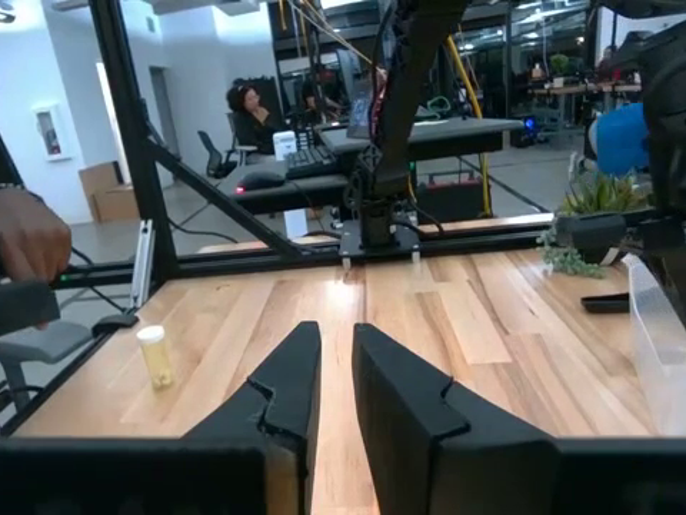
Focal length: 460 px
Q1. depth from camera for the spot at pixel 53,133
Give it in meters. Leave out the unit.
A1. 4.27

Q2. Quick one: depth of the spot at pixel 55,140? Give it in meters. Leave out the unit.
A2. 4.29

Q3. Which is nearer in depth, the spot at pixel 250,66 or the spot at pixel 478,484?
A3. spot at pixel 478,484

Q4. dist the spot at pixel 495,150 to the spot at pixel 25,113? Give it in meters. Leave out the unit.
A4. 4.70

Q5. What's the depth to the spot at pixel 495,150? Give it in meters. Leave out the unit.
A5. 1.18

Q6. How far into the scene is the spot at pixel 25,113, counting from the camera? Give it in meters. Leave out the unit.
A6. 4.18

